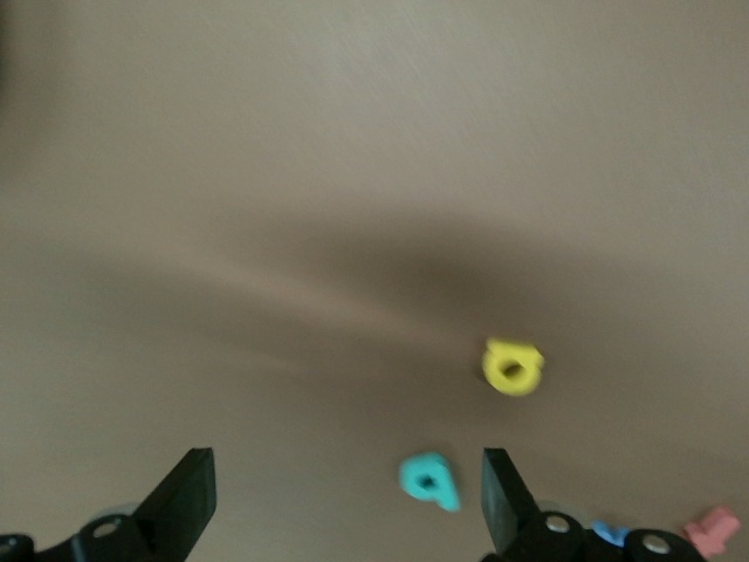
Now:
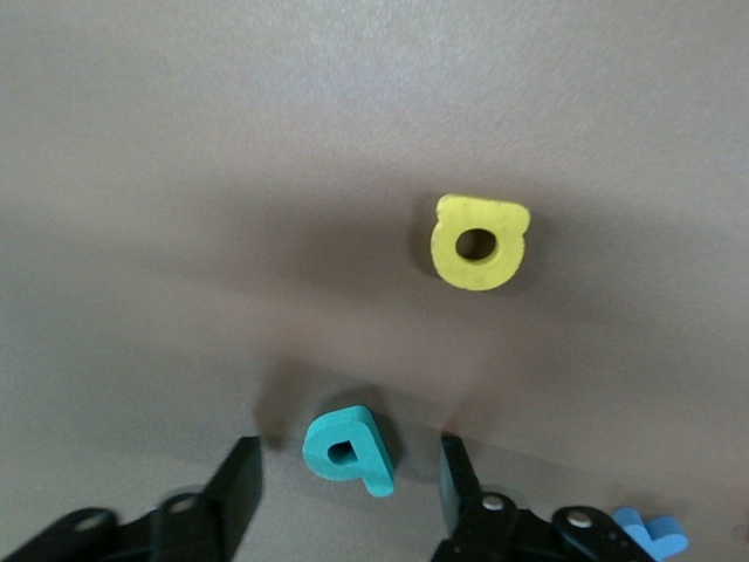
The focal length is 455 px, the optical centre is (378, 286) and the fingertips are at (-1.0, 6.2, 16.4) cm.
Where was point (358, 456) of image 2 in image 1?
[436, 486]
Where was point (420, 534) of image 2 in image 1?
[474, 538]
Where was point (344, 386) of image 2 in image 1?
[428, 443]
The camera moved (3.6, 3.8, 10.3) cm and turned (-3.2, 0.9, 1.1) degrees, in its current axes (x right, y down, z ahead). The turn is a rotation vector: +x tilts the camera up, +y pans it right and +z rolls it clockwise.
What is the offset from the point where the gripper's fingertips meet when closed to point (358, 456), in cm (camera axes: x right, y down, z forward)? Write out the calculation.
Match in image 1: (436, 486)
Lens distortion: small
Without the rotation = (436, 486) rotated by (3.2, -0.9, -1.1) degrees = (431, 455)
Shift in x = 431 - 358 = 73 px
Pixels from centre = 431 - 378 = 53 px
Depth = (focal length * move right - pixels from centre * move ahead) / shift = (455 * 3.6 - 53 * 10.3) / 73 = (1638 - 545.9) / 73 = 1092.1 / 73 = 15.0 cm
Right of the camera = (x - centre x) * depth / focal length = (358 - 378) * 15.0 / 455 = -0.7 cm
Down from the camera = (y - centre y) * depth / focal length = (456 - 286) * 15.0 / 455 = 5.6 cm
From the fingertips = (right, down, depth) - fingertips = (-0.7, 5.6, 15.0) - (-1.0, 6.2, 16.4) = (0.3, -0.6, -1.4) cm
Between the fingers? yes
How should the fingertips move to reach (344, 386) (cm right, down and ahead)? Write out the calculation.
Match in image 1: (428, 443)
Lens distortion: small
Without the rotation = (428, 443) rotated by (3.2, -0.9, -1.1) degrees = (423, 414)
Shift in x = 423 - 344 = 79 px
Pixels from centre = 423 - 378 = 45 px
Depth = (focal length * move right - pixels from centre * move ahead) / shift = (455 * 3.6 - 45 * 10.3) / 79 = (1638 - 463.5) / 79 = 1174.5 / 79 = 14.9 cm
Right of the camera = (x - centre x) * depth / focal length = (344 - 378) * 14.9 / 455 = -1.1 cm
Down from the camera = (y - centre y) * depth / focal length = (386 - 286) * 14.9 / 455 = 3.3 cm
From the fingertips = (right, down, depth) - fingertips = (-1.1, 3.3, 14.9) - (-1.0, 6.2, 16.4) = (-0.1, -2.9, -1.5) cm
Between the fingers? no
